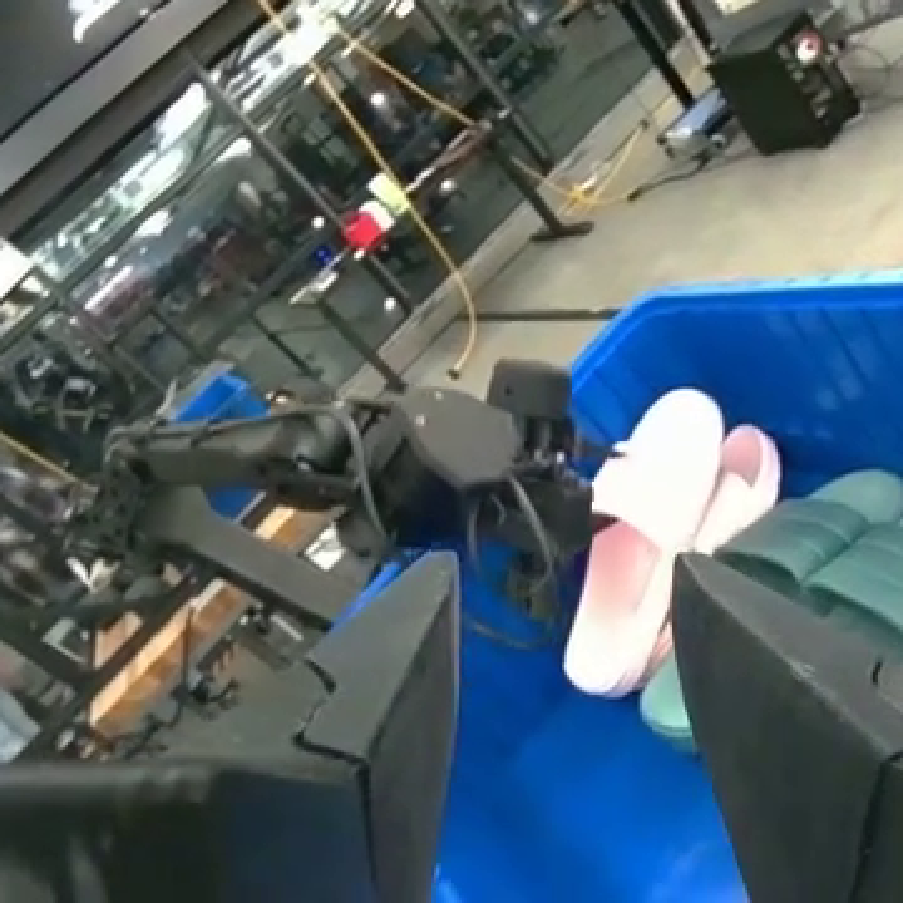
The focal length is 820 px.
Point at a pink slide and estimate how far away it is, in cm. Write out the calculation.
Pixel: (658, 477)
Opposite edges: (582, 690), (688, 390)
Size in pixels = sqrt((688 - 582)**2 + (690 - 390)**2) = 318 px
Physical size ~ 25.1 cm
Distance from the camera = focal length * physical size / size in pixels = 820 * 25.1 / 318 = 64.7 cm
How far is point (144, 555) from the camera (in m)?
0.685
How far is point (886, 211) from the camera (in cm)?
260.7
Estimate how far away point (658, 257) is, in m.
3.614
